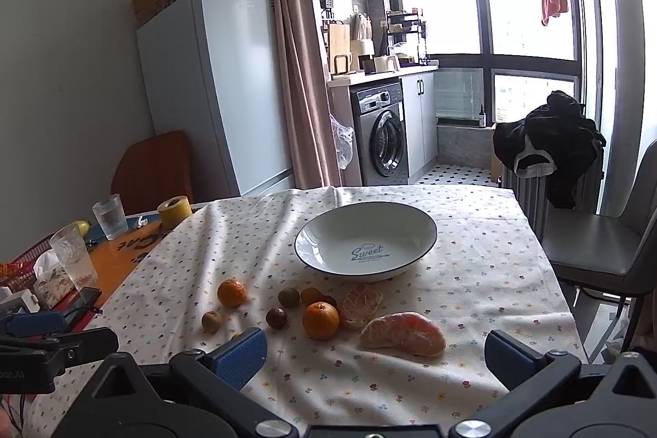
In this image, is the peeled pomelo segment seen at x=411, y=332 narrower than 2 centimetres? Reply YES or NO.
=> NO
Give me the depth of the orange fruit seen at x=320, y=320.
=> That's 34.1 centimetres.
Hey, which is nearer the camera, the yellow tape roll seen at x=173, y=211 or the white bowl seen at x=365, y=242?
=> The white bowl is in front.
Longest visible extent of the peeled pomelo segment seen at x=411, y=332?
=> That's around 8.1 centimetres.
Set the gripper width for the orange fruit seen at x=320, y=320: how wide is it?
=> My estimate is 4.0 centimetres.
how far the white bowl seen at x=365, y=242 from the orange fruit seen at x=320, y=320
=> I'd say 18.9 centimetres.
